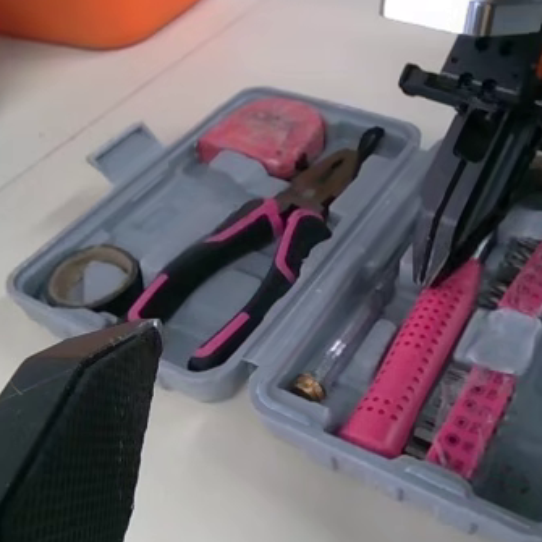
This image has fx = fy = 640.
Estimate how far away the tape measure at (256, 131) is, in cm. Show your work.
Physical size ≈ 6.3 cm
Endpoints: (216, 123), (323, 146)
Size in pixels = √((323 - 216)² + (146 - 123)²) = 109 px
Distance from the camera = focal length × physical size / size in pixels = 640 × 6.3 / 109 = 37.0 cm
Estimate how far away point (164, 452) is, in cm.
23.9
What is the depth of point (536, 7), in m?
0.192
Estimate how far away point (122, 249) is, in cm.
30.7
